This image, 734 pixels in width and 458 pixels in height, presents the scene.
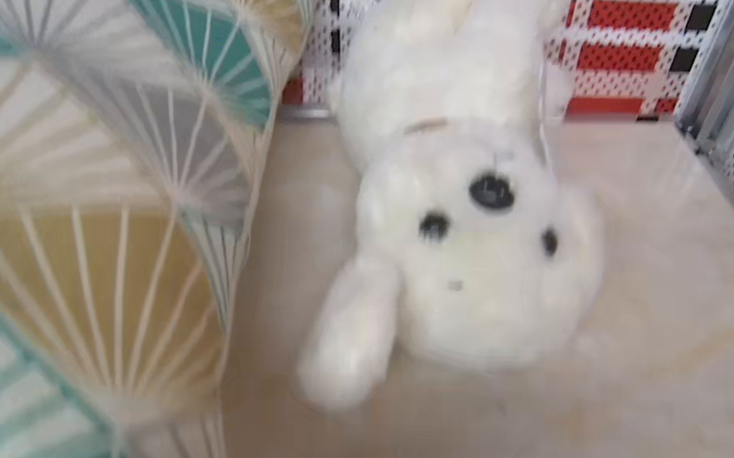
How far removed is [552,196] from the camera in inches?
10.19

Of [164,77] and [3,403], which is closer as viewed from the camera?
[3,403]

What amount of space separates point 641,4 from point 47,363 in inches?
18.70

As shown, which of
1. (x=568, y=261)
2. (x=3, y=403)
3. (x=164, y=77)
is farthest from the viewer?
(x=568, y=261)

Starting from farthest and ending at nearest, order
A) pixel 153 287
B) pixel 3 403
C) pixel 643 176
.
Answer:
pixel 643 176
pixel 153 287
pixel 3 403

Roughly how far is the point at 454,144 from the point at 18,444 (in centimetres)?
20.0

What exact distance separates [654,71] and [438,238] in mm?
344

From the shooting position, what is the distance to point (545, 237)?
0.250 metres

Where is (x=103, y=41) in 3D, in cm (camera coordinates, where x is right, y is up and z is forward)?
(-10.5, 7.0, 21.6)

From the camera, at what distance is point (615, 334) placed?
0.993 feet

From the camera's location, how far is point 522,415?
0.267 m

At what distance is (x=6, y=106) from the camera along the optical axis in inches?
6.67

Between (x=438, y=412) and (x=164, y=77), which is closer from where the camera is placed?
(x=164, y=77)

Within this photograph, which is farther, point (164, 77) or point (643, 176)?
point (643, 176)

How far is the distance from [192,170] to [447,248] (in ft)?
0.373

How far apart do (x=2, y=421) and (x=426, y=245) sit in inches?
6.57

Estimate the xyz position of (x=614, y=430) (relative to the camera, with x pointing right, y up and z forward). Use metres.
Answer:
(0.121, -0.092, 0.263)

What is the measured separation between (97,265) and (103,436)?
1.70 inches

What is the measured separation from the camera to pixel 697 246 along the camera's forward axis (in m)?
0.354

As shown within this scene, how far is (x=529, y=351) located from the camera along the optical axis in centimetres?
25.7

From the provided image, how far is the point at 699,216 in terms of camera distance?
0.374 meters

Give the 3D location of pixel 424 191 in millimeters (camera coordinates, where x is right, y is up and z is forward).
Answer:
(27, 16, 252)

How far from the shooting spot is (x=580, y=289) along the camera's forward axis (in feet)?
0.852
